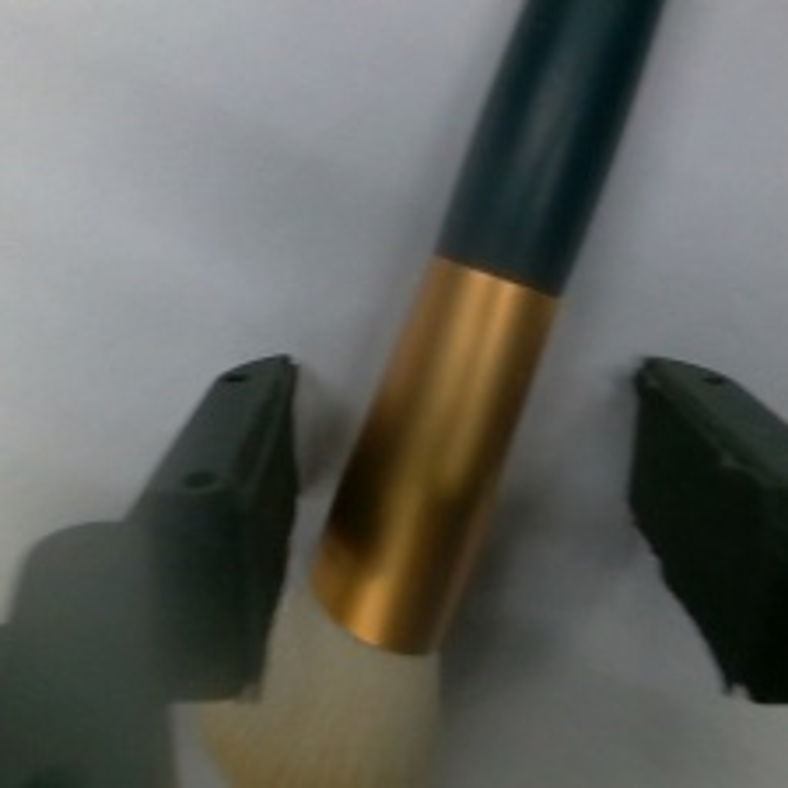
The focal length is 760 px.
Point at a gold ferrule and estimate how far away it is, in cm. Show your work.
Position in the image: (408, 523)
Edge pixels: (367, 642), (489, 276)
Span in pixels = sqrt((489 - 367)^2 + (642 - 276)^2) = 386 px
Physical span ≈ 4.7 cm
Depth = focal length * physical span / span in pixels = 760 * 4.7 / 386 = 9.3 cm
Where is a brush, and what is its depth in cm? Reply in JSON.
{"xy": [334, 726], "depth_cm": 9.2}
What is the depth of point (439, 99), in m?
0.10
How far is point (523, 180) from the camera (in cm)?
8.5
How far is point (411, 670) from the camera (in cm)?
9.5
